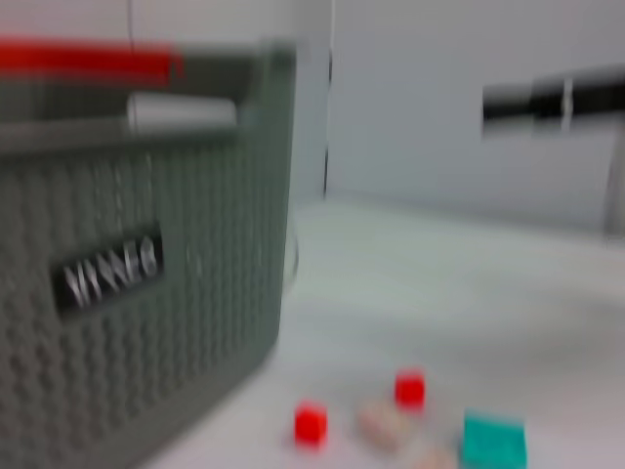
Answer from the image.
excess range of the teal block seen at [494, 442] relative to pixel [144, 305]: 4.3cm
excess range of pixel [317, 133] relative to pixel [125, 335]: 63.7cm
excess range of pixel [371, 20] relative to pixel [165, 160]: 59.4cm
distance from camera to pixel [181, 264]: 28.6cm
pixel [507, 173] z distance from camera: 82.7cm
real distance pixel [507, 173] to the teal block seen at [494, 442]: 58.1cm
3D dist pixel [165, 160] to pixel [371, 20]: 67.4cm
